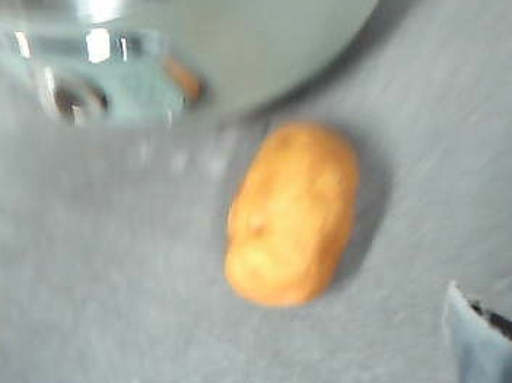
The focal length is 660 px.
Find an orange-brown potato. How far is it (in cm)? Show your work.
Position in the image: (289, 222)
Edge pixels: (256, 302), (329, 129)
Span in the image = sqrt((329 - 256)^2 + (302 - 129)^2) = 188 px
True span ≈ 9.2 cm
Distance from the camera = focal length * true span / span in the image = 660 * 9.2 / 188 = 32.3 cm
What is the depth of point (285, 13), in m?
0.29
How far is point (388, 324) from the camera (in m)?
0.32
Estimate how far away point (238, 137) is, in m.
0.38
